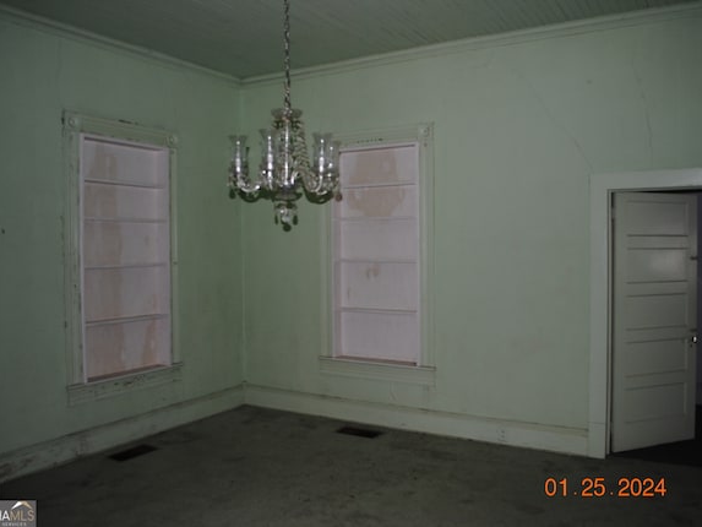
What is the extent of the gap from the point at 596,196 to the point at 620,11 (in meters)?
1.34

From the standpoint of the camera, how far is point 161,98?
17.5ft

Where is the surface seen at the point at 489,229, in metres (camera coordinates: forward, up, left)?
(5.00, 0.28, -1.14)

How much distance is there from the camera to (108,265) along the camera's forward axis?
5010mm

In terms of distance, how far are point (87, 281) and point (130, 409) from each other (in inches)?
44.9

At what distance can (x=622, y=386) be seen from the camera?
470 centimetres

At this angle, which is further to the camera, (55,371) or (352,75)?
(352,75)

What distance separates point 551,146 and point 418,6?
1.50 m

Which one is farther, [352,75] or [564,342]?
[352,75]

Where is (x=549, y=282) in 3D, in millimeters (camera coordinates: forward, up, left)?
(4786, -150, -1567)

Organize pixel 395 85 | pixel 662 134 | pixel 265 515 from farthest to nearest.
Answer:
pixel 395 85, pixel 662 134, pixel 265 515

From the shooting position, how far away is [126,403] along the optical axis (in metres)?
5.07

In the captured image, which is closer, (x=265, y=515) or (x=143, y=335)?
(x=265, y=515)

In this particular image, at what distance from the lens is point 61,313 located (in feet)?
15.0

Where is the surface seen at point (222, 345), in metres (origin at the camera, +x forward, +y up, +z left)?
(6.01, -0.81, 1.28)

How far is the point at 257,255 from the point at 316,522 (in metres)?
3.15

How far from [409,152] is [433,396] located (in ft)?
7.15

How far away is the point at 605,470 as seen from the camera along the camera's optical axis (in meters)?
4.36

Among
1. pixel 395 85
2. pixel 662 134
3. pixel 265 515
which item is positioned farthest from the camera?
pixel 395 85

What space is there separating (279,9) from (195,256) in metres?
2.47

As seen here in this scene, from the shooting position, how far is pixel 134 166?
5252 mm

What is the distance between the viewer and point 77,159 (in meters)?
4.63

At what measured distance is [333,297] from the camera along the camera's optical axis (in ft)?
19.0
